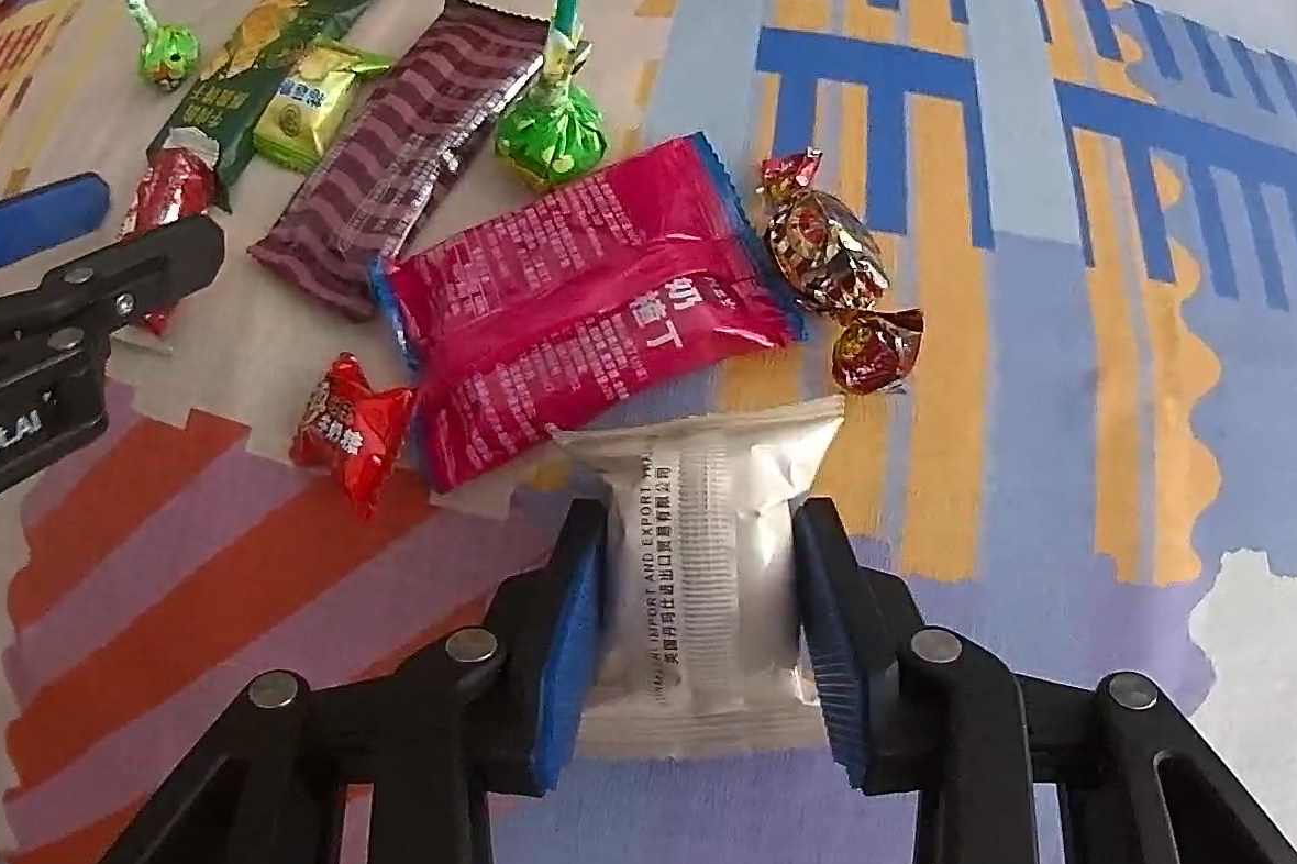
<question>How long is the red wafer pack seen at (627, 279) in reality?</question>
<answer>approximately 7.6cm</answer>
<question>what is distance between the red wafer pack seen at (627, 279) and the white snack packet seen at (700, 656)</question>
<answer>approximately 7.0cm</answer>
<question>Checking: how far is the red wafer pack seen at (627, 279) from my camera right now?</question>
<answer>approximately 13.0cm</answer>
